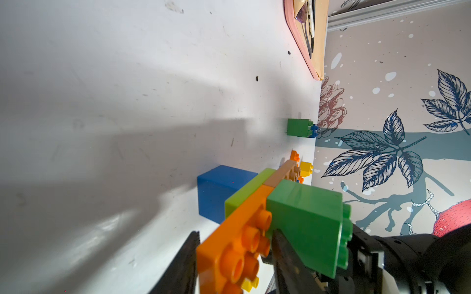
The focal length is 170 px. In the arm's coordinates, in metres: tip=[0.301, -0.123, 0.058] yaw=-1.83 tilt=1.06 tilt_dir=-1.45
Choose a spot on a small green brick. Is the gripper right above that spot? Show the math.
Small green brick: at (308, 223)
Going straight down, the gripper lands at: (234, 237)
Error right in the picture ≈ 0.013 m
Error up in the picture ≈ 0.013 m
Picture right, in the arm's axes = (cos(yaw), sin(yaw)) = (cos(-1.83), sin(-1.83)) = (-0.256, -0.967)
Picture up, in the arm's axes = (-sin(yaw), cos(yaw)) = (0.967, -0.256)
Move = error right × picture right + error up × picture up = 0.013 × (-0.256, -0.967) + 0.013 × (0.967, -0.256) = (0.009, -0.016) m
Goal = tip + move = (0.301, -0.123) + (0.009, -0.016) = (0.310, -0.139) m
Length of the move = √(0.009² + (-0.016)²) = 0.018 m
Lined up (within 0.02 m)? 0.018 < 0.02, so yes
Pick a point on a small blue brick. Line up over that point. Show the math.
Small blue brick: at (219, 190)
Going straight down, the gripper lands at: (234, 237)
Error right in the picture ≈ 0.019 m (measured in the arm's xy plane; from this camera angle, the point appears left of the landing spot)
Error up in the picture ≈ 0.014 m
Picture right, in the arm's axes = (cos(yaw), sin(yaw)) = (cos(-1.83), sin(-1.83)) = (-0.256, -0.967)
Picture up, in the arm's axes = (-sin(yaw), cos(yaw)) = (0.967, -0.256)
Move = error right × picture right + error up × picture up = 0.019 × (-0.256, -0.967) + 0.014 × (0.967, -0.256) = (0.009, -0.022) m
Goal = tip + move = (0.301, -0.123) + (0.009, -0.022) = (0.310, -0.145) m
Length of the move = √(0.009² + (-0.022)²) = 0.024 m
Lined up to begin with (within 0.02 m)? 0.024 ≥ 0.02, so no
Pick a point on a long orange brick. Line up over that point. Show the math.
Long orange brick: at (229, 256)
Going straight down, the gripper lands at: (234, 237)
Error right in the picture ≈ -0.026 m
Error up in the picture ≈ 0.014 m (measured in the arm's xy plane; from this camera angle, the point appears below the landing spot)
Picture right, in the arm's axes = (cos(yaw), sin(yaw)) = (cos(-1.83), sin(-1.83)) = (-0.256, -0.967)
Picture up, in the arm's axes = (-sin(yaw), cos(yaw)) = (0.967, -0.256)
Move = error right × picture right + error up × picture up = -0.026 × (-0.256, -0.967) + 0.014 × (0.967, -0.256) = (0.020, 0.022) m
Goal = tip + move = (0.301, -0.123) + (0.020, 0.022) = (0.321, -0.101) m
Length of the move = √(0.020² + 0.022²) = 0.030 m
Lined up to begin with (within 0.02 m)? 0.030 ≥ 0.02, so no
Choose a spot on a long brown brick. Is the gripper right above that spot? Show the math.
Long brown brick: at (278, 175)
Going straight down, the gripper lands at: (234, 237)
Error right in the picture ≈ 0.050 m
Error up in the picture ≈ 0.022 m
Picture right, in the arm's axes = (cos(yaw), sin(yaw)) = (cos(-1.83), sin(-1.83)) = (-0.256, -0.967)
Picture up, in the arm's axes = (-sin(yaw), cos(yaw)) = (0.967, -0.256)
Move = error right × picture right + error up × picture up = 0.050 × (-0.256, -0.967) + 0.022 × (0.967, -0.256) = (0.008, -0.054) m
Goal = tip + move = (0.301, -0.123) + (0.008, -0.054) = (0.309, -0.177) m
Length of the move = √(0.008² + (-0.054)²) = 0.055 m
Lined up (within 0.02 m)? 0.055 ≥ 0.02, so no
